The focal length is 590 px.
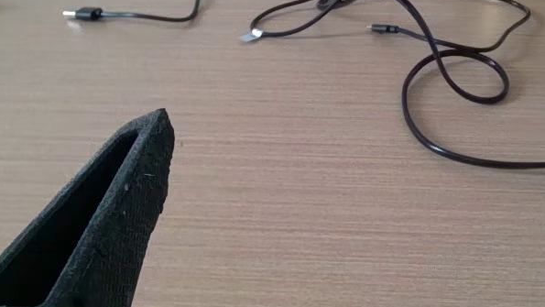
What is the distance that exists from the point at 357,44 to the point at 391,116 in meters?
0.093

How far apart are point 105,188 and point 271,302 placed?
18.2 cm

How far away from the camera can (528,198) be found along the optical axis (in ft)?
0.997

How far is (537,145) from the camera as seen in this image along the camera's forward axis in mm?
335

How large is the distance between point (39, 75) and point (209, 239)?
0.213 meters

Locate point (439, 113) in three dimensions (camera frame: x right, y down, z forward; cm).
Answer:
(10.6, -2.5, 36.7)

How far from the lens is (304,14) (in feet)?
1.585

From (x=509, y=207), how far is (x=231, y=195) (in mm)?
148

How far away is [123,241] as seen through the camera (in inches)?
3.86

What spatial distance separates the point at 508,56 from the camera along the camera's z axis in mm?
412

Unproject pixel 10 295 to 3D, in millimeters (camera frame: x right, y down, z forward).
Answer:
(-33, 18, 82)

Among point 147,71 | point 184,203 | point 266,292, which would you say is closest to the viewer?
point 266,292

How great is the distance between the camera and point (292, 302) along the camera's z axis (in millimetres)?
268

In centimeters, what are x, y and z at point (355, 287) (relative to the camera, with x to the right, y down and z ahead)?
(3.9, 6.1, 27.1)

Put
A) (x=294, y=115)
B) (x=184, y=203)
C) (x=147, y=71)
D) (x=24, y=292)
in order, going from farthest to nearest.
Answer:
(x=147, y=71) → (x=294, y=115) → (x=184, y=203) → (x=24, y=292)

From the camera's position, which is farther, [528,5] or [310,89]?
[528,5]

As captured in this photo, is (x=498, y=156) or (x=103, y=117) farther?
(x=103, y=117)

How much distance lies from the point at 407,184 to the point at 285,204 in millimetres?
67

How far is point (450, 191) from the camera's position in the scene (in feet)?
1.029

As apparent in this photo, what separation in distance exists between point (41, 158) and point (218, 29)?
17.2cm

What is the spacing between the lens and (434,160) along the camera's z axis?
334mm

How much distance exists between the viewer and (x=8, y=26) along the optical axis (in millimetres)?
503

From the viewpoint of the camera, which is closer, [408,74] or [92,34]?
[408,74]
